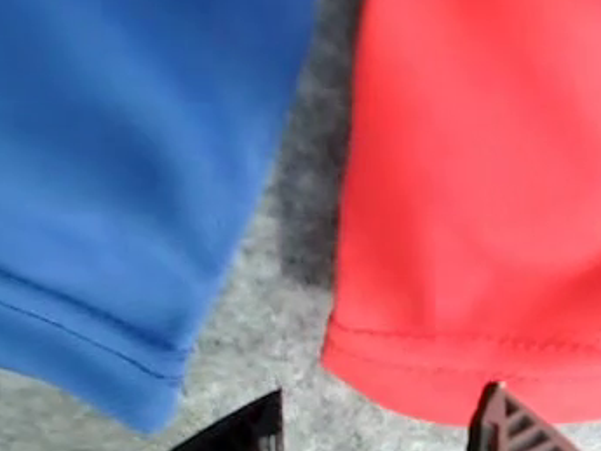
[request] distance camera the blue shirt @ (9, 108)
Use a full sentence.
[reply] In this image, the depth of the blue shirt @ (9, 108) is roughly 124 millimetres.
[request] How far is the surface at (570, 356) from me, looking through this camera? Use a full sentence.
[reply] From the viewpoint of this photo, the surface at (570, 356) is 143 millimetres away.
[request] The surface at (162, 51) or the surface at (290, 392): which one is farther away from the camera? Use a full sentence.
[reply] In this photo, of the surface at (162, 51) and the surface at (290, 392), the more distant one is the surface at (290, 392).
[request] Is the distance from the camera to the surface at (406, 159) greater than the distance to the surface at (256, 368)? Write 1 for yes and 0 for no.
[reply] 0
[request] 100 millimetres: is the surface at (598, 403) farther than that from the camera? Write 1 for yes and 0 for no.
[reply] 1
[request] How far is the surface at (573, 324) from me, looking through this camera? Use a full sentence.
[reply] The z-distance from the camera to the surface at (573, 324) is 141 millimetres.
